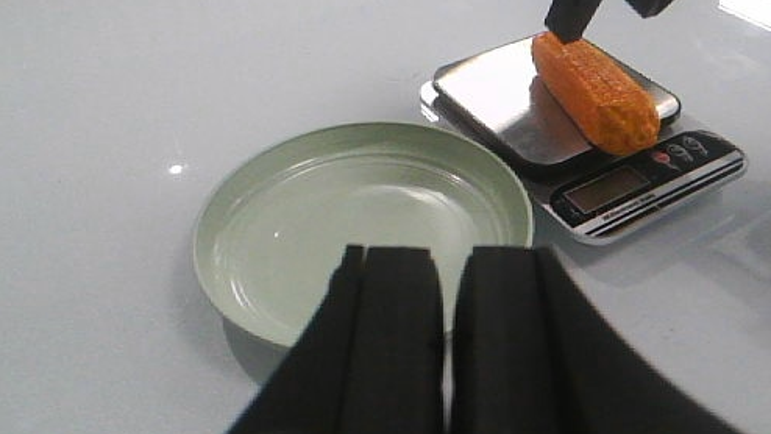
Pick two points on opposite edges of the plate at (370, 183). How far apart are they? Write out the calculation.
True span ≈ 19.6 cm
Edges: (194, 248), (531, 212)
Span in the image = √((531 - 194)² + (248 - 212)²) = 339 px
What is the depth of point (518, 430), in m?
0.078
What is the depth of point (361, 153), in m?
0.532
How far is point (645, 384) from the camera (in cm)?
7.8
